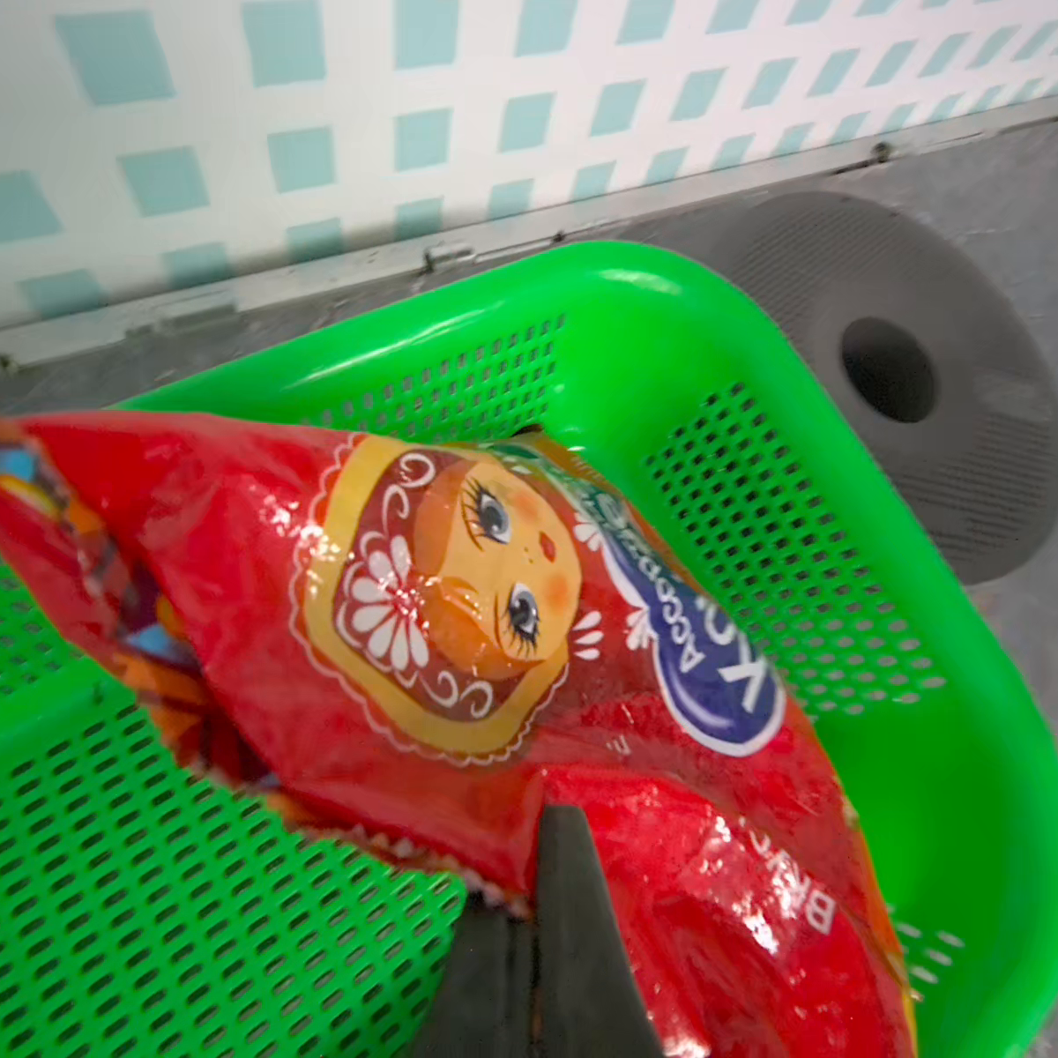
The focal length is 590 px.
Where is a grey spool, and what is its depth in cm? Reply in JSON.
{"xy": [912, 339], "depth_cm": 29.4}
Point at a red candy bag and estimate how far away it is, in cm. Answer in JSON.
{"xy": [412, 637], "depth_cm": 10.8}
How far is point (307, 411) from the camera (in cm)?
18.8
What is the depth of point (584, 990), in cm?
6.3
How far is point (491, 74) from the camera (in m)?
0.289
